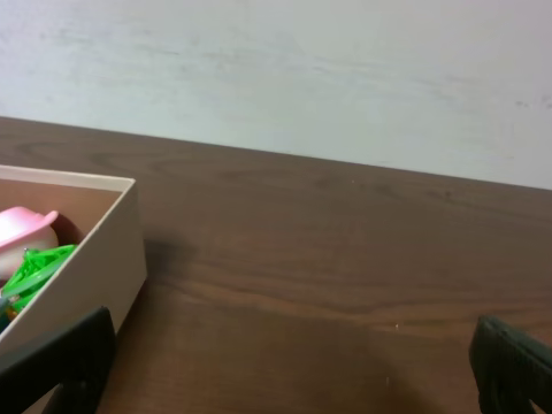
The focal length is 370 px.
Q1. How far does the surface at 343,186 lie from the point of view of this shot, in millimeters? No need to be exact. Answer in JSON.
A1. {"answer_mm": 528}

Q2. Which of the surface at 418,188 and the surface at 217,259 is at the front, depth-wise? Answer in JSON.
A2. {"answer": "surface at 217,259"}

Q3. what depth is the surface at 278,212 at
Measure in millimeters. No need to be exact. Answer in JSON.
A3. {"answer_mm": 460}

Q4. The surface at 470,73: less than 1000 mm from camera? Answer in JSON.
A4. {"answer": true}

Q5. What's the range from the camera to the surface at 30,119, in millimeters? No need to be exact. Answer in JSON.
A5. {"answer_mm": 653}

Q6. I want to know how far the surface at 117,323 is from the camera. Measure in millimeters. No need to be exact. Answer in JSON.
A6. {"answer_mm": 287}

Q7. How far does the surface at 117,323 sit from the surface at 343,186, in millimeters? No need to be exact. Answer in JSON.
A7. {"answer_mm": 345}

